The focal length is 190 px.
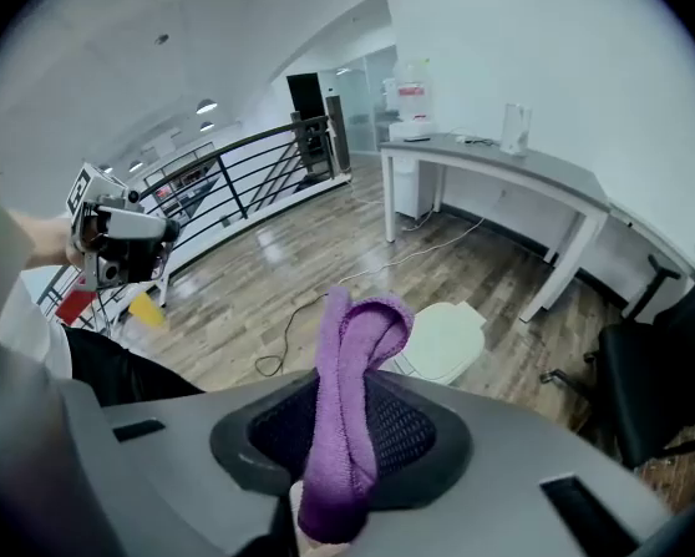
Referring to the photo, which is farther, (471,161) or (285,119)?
(285,119)

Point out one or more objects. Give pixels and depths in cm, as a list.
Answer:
- cloth (351,368): 9.7 cm

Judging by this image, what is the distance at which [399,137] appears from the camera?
4.274 feet

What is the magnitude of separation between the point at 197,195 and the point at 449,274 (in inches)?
122.15

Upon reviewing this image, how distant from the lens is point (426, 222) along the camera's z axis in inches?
65.05

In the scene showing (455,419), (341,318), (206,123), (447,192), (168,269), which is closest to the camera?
(455,419)

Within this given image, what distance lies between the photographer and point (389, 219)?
1386 millimetres

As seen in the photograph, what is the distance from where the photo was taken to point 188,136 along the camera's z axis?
3.379 m

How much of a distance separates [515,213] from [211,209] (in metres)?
3.279

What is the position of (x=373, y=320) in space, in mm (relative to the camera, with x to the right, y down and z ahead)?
(15, 24, 107)

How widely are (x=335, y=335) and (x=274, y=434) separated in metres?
0.060

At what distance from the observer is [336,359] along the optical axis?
10.0cm

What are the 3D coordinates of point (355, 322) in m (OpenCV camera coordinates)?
(0.005, 0.025, 0.108)

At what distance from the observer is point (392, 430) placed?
0.075m

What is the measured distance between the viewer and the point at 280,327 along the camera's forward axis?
3.639ft

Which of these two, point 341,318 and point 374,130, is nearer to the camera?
point 341,318

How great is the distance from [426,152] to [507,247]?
41.85 inches

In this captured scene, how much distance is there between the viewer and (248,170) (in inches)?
99.94
